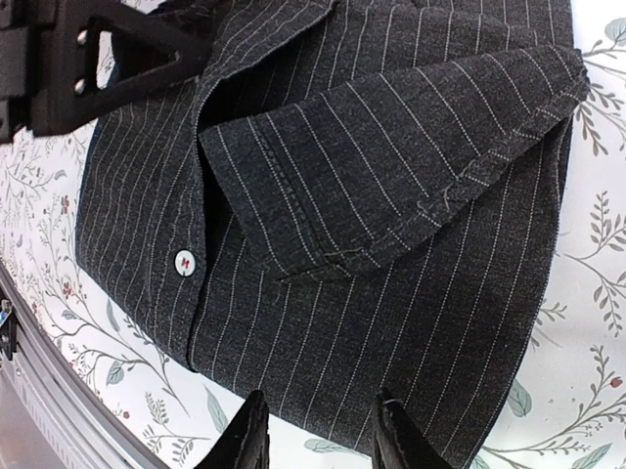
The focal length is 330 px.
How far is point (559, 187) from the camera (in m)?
0.100
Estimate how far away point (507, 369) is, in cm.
10.2
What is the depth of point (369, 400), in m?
0.123
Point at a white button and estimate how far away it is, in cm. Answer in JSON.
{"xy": [182, 262], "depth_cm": 14.7}
